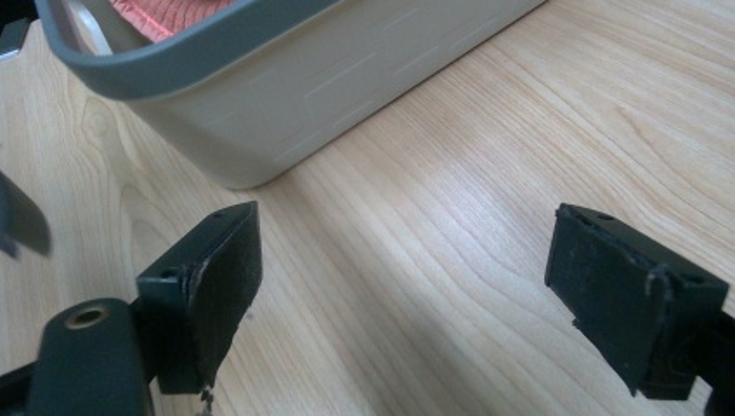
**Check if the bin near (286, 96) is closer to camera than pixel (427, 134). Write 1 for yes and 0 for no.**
1

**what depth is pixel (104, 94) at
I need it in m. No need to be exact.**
0.13 m

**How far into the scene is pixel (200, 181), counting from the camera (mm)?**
203 mm

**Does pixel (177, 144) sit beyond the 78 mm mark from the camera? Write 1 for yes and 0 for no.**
1

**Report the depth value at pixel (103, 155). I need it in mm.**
227 mm

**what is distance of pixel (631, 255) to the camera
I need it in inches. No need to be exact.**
3 in

